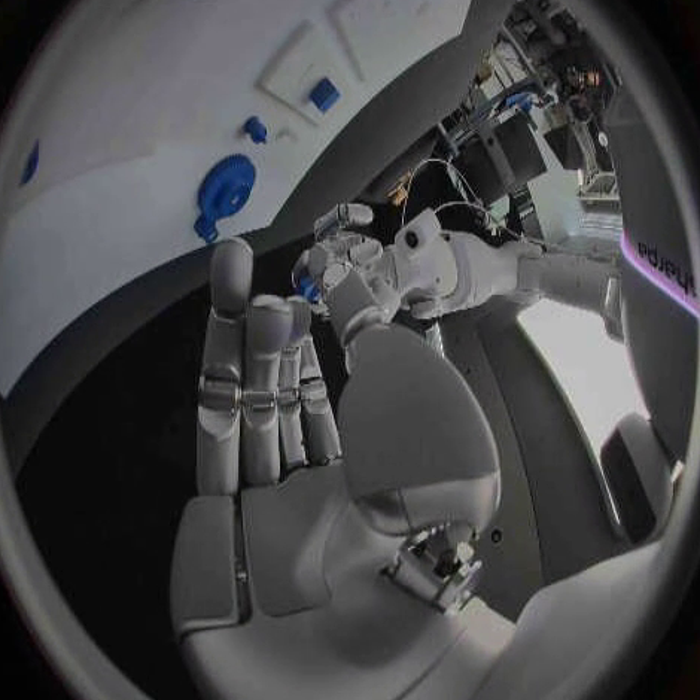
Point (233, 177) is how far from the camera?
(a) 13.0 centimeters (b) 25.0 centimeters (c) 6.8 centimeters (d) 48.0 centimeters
(a) 13.0 centimeters
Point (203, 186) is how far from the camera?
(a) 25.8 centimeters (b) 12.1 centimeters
(b) 12.1 centimeters
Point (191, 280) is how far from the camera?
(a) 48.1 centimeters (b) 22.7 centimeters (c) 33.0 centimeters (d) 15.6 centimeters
(b) 22.7 centimeters
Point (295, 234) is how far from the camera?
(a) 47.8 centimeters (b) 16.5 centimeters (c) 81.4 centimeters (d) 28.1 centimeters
(a) 47.8 centimeters
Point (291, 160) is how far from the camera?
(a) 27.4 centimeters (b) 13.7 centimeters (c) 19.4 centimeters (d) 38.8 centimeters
(c) 19.4 centimeters
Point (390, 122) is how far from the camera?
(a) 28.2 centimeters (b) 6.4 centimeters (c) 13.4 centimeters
(a) 28.2 centimeters
